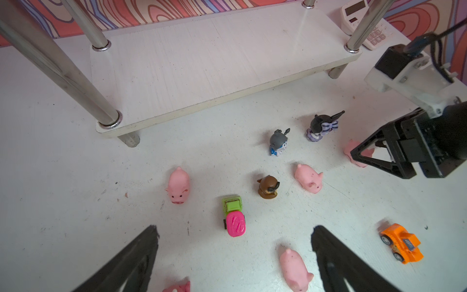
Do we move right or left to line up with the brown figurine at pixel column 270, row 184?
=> Going by the photo, right.
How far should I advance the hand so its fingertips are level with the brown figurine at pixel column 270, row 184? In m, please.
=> 0.119 m ahead.
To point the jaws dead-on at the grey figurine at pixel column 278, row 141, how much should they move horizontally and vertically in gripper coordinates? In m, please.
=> In the end effector's frame, pointing the fingers straight at the grey figurine at pixel column 278, row 141 calls for a shift of 0.071 m right and 0.029 m down.
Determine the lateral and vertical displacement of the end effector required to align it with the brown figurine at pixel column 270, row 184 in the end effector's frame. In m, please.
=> Aligning the claw with the brown figurine at pixel column 270, row 184 in the tool frame takes 0.050 m right and 0.065 m down.
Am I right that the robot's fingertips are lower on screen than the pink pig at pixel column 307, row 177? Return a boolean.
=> True.
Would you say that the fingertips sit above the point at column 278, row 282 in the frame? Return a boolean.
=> True.
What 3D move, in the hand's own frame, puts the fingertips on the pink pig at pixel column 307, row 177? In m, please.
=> The TCP reaches the pink pig at pixel column 307, row 177 after a tool-frame translation of 0.115 m right, 0.074 m down and 0.146 m forward.
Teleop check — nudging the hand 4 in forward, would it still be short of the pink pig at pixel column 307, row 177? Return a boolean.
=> true
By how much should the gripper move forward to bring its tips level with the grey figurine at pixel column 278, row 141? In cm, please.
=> 17.5 cm along the approach axis.
